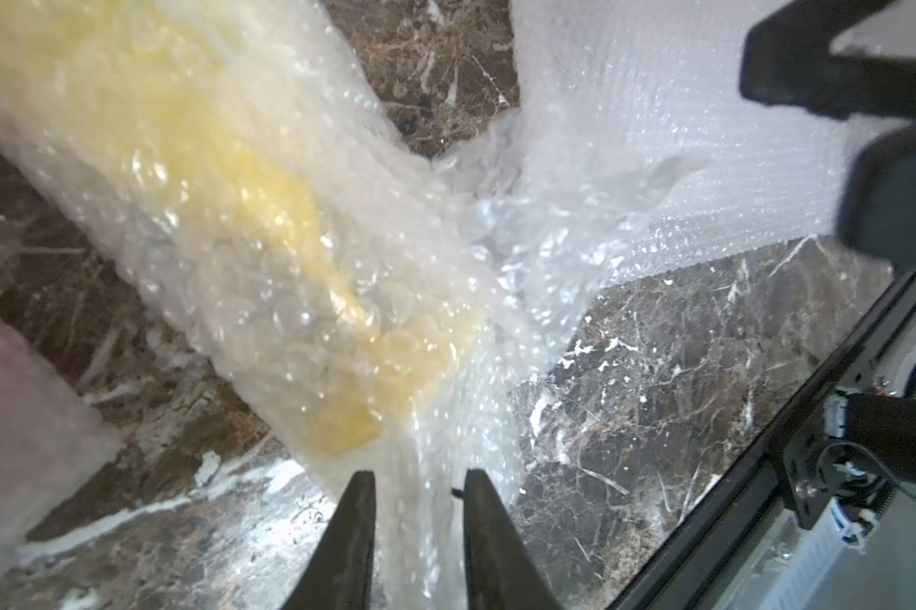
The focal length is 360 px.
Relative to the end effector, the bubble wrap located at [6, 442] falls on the left.
